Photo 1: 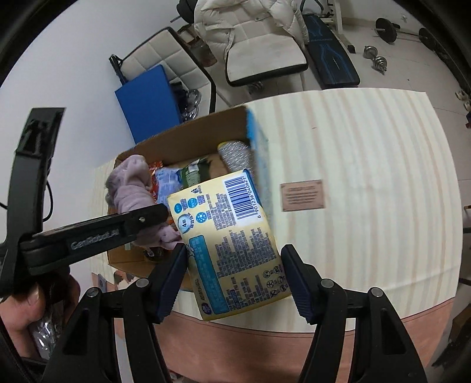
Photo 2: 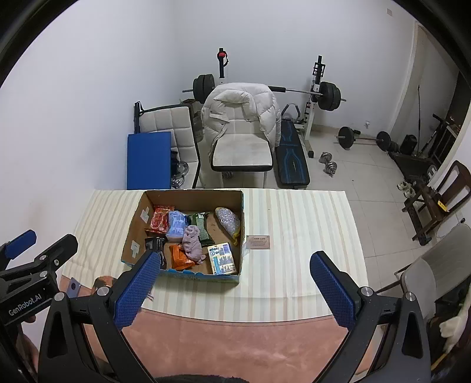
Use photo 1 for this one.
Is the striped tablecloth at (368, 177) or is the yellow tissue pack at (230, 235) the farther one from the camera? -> The striped tablecloth.
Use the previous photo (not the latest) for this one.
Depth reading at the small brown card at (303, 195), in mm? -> 284 mm.
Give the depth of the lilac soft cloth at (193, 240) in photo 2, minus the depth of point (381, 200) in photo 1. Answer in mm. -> 252 mm.
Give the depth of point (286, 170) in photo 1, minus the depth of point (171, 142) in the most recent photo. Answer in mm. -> -813 mm.
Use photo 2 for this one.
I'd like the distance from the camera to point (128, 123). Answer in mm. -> 924 mm.
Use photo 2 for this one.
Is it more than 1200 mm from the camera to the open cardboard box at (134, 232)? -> No.
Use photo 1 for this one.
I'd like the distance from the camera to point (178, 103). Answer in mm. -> 808 mm.
